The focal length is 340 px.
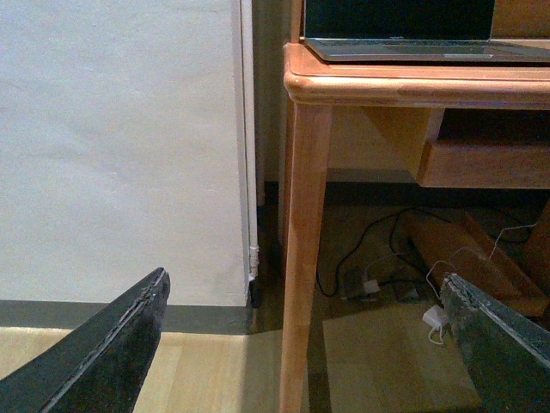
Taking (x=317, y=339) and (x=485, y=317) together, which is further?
(x=317, y=339)

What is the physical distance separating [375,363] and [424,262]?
0.551m

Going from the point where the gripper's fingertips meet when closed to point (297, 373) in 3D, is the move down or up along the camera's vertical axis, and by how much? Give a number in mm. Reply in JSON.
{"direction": "down", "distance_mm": 249}

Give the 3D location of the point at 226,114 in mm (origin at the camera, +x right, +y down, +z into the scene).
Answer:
(-91, -184, 648)

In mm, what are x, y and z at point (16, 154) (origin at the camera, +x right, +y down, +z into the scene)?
(-508, -112, 669)

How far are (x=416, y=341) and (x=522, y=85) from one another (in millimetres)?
896

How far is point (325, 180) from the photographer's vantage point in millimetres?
376

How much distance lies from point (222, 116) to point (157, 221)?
0.925 feet

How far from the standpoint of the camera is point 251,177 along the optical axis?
0.779 m

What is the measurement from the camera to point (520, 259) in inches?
55.35

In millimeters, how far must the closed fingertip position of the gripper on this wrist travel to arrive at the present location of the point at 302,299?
393

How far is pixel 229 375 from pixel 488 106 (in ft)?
2.725

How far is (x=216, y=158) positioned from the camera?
0.695 metres

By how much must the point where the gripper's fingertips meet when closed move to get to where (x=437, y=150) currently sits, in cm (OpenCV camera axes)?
(15.2, -8.2, 23.4)

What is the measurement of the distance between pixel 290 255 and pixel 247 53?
39.4cm

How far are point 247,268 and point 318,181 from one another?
559 millimetres

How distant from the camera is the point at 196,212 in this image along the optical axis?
0.757 meters

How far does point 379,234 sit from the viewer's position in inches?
59.01

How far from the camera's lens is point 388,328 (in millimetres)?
1056

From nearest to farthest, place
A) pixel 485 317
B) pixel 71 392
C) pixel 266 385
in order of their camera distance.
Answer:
pixel 71 392 < pixel 485 317 < pixel 266 385

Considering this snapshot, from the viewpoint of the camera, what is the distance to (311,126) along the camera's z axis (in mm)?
341

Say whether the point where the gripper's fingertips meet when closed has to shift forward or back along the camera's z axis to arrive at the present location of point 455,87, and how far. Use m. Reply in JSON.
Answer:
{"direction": "forward", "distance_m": 0.196}

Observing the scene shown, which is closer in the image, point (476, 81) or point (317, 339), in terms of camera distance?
point (476, 81)

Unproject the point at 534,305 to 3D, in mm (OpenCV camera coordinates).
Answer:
(826, 297, 1078)

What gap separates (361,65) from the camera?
349 mm

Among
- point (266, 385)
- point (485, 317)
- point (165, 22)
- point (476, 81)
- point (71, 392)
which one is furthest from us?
point (266, 385)

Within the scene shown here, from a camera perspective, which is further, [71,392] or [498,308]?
[498,308]
